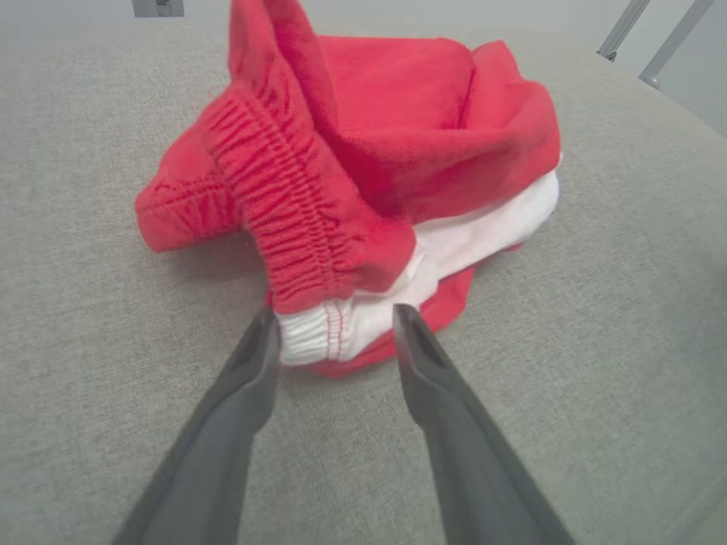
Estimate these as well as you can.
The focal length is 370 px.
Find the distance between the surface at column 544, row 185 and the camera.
18.2 centimetres
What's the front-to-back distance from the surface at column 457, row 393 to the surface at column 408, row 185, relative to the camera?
5.0 centimetres
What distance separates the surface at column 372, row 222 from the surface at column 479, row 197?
5.9 centimetres
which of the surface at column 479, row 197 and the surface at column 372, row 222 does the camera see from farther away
the surface at column 479, row 197
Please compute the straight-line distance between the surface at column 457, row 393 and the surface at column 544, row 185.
14.2 centimetres
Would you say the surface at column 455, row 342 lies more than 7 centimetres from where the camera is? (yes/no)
yes
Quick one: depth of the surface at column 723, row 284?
24.5 centimetres
